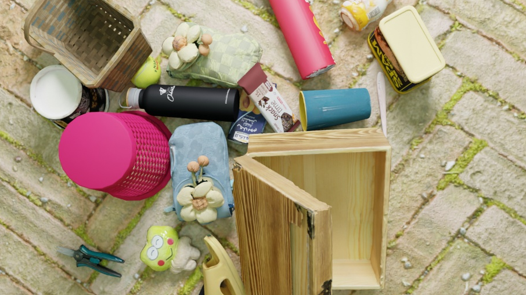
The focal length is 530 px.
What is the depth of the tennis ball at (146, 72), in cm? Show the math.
Edges: (158, 61), (138, 87)
Real size across the view ≈ 6.5 cm
Size in the image = √((158 - 138)² + (87 - 61)²) = 33 px
Distance from the camera = focal length × real size / size in the image = 530 × 6.5 / 33 = 104.4 cm
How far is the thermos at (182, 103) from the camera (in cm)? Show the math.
Edges: (124, 98), (239, 106)
Real size across the view ≈ 21.8 cm
Size in the image = √((239 - 124)² + (106 - 98)²) = 115 px
Distance from the camera = focal length × real size / size in the image = 530 × 21.8 / 115 = 100.5 cm
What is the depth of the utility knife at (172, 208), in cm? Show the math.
Edges: (164, 208), (233, 182)
Real size across the view ≈ 14.6 cm
Size in the image = √((233 - 164)² + (208 - 182)²) = 74 px
Distance from the camera = focal length × real size / size in the image = 530 × 14.6 / 74 = 104.6 cm
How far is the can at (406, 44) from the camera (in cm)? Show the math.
Edges: (386, 16), (424, 83)
Real size across the view ≈ 14.0 cm
Size in the image = √((424 - 386)² + (83 - 16)²) = 77 px
Distance from the camera = focal length × real size / size in the image = 530 × 14.0 / 77 = 96.4 cm
